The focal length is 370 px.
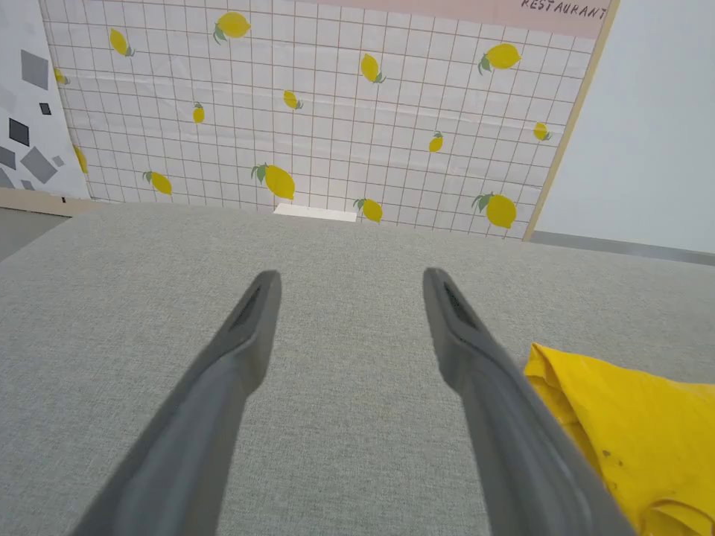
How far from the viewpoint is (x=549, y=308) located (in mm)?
344

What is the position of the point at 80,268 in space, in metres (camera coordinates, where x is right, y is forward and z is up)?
(-0.265, 0.328, 0.000)

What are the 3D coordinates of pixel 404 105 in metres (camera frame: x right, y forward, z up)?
(0.110, 0.830, 0.379)

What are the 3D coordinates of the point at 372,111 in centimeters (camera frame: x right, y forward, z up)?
(3.6, 84.1, 37.1)

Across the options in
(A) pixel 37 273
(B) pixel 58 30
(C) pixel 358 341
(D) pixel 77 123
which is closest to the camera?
(C) pixel 358 341

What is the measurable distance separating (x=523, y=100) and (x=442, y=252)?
0.599 metres

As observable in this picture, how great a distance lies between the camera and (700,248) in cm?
117.6

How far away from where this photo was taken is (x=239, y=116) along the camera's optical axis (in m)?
0.864

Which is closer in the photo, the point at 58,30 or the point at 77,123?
the point at 58,30

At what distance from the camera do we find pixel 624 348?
1.019 feet

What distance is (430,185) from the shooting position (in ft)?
3.075

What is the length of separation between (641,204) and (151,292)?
4.358ft

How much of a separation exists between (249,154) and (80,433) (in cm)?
82.4

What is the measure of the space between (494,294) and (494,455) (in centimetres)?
31.0

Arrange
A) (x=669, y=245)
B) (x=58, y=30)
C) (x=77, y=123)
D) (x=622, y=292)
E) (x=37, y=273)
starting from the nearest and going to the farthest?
(x=37, y=273) → (x=622, y=292) → (x=58, y=30) → (x=77, y=123) → (x=669, y=245)

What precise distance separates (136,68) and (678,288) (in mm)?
1098

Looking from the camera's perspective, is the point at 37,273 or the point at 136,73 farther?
the point at 136,73

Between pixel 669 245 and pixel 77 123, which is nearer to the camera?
pixel 77 123

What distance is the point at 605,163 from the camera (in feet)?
3.423

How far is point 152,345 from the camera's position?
25.9 cm

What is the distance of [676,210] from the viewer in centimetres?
111.0

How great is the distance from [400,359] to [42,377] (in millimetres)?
247

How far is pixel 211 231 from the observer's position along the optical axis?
408 millimetres
